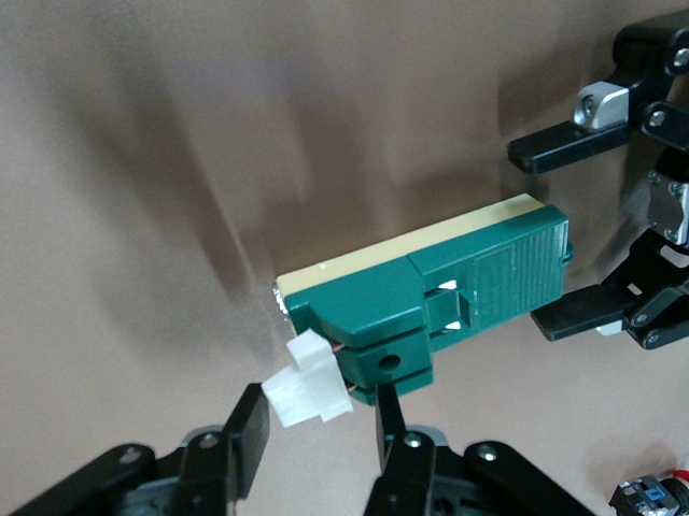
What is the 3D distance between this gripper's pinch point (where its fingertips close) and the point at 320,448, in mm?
90

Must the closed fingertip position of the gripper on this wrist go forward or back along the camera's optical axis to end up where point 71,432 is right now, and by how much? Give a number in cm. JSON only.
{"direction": "forward", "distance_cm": 2.2}

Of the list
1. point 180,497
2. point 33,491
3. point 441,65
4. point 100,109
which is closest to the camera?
point 180,497

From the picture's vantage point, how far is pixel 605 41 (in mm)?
164

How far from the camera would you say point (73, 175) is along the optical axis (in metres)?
0.136

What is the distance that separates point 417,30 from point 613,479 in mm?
420

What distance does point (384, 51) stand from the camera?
0.144 metres

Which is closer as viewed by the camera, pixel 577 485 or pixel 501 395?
pixel 501 395

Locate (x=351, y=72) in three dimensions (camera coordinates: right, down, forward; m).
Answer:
(0.002, -0.065, 0.144)

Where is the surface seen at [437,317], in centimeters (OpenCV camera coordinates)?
(3.7, 2.4, 17.0)

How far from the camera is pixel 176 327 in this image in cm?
17.4

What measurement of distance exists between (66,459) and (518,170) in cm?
24.5

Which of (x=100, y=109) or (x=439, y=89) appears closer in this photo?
(x=100, y=109)

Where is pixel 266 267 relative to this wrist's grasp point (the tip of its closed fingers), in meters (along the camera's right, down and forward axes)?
(-0.022, -0.057, 0.008)

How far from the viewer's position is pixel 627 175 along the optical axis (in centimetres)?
20.2

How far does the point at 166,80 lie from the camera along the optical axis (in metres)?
0.130

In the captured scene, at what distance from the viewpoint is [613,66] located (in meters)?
0.170

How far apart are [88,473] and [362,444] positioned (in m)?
0.172

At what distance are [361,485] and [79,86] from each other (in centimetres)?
26.0

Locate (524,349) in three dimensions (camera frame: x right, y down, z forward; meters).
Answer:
(0.105, 0.053, 0.245)

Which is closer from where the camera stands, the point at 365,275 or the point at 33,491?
the point at 365,275

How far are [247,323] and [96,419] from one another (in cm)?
8.2

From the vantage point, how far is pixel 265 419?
159mm

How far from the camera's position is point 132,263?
0.156 metres

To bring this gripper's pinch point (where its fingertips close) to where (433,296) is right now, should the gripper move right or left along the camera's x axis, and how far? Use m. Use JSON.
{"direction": "right", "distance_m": 0.045}

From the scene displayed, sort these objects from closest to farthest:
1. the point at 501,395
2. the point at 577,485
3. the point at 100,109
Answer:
the point at 100,109 → the point at 501,395 → the point at 577,485

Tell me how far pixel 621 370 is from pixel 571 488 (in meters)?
0.141
